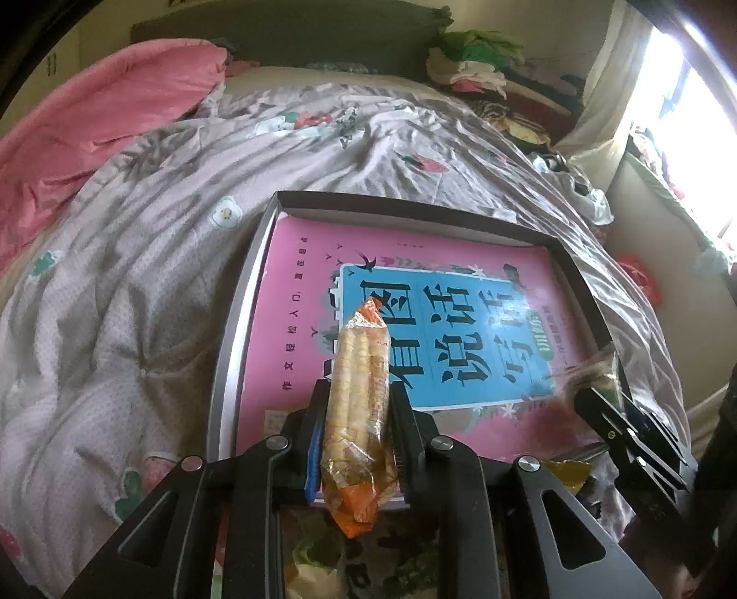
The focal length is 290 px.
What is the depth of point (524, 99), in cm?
104.1
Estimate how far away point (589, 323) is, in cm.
21.3
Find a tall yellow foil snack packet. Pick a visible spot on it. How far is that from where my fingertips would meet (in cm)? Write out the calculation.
Where the fingertips would meet: pixel (362, 389), depth ≈ 13.1 cm
Tall yellow foil snack packet: pixel (357, 464), depth ≈ 8.5 cm
Forward = object depth - fingertip depth = 8.5 - 13.1 = -4.6 cm
Right of the fingertips ≈ -0.2 cm
Down from the fingertips ≈ 1.4 cm
Distance = √(forward² + right² + down²) = √((-4.6)² + (-0.2)² + 1.4²) = 4.8 cm
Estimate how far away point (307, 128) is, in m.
0.389
